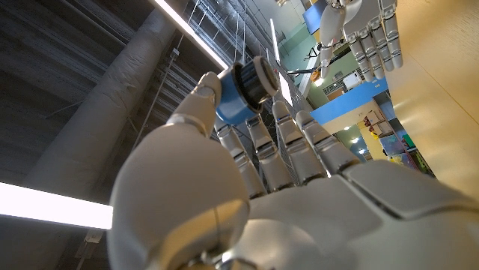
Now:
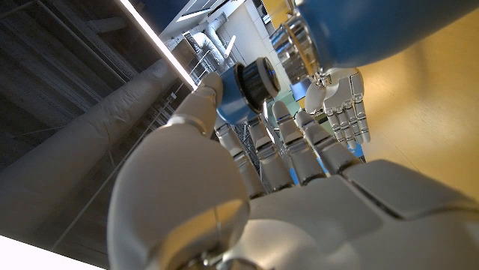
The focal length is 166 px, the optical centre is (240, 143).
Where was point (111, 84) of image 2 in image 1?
[112, 49]
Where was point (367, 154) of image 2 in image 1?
[394, 86]
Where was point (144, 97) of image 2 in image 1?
[147, 58]
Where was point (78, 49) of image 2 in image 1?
[69, 14]
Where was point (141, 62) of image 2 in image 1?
[136, 18]
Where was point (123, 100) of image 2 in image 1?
[129, 65]
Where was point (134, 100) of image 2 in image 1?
[138, 64]
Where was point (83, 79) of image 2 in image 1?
[84, 48]
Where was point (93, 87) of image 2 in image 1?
[96, 56]
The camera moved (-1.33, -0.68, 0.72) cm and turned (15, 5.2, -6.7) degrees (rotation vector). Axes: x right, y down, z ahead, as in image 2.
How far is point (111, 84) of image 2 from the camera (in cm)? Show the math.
Same point in image 1: (112, 49)
Lens distortion: small, but non-square pixels can throw off triangulation
Depth by eye ≈ 285.0 cm
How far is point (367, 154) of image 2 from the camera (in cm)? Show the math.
Same point in image 1: (394, 86)
Lens distortion: small
With the camera's turn undone = (394, 86) rotated by (-15, -5.2, 6.7) degrees = (366, 149)
Parallax in y = 149 - 154 = -5 px, too small to triangulate
Depth by eye ≈ 102.9 cm
